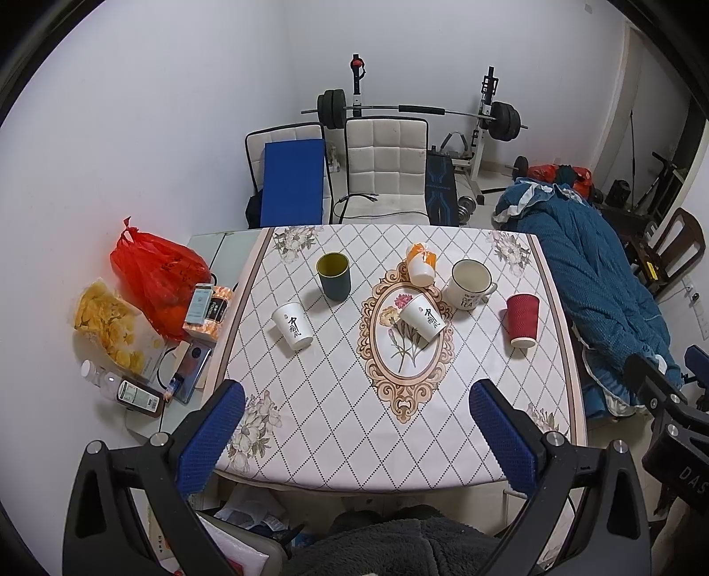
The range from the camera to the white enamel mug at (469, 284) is 0.55 m.
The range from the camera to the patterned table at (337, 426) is 0.49 m.
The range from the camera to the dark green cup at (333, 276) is 0.57 m.
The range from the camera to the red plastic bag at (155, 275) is 0.53 m.
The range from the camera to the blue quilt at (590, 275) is 1.01 m.
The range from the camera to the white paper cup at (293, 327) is 0.55 m.
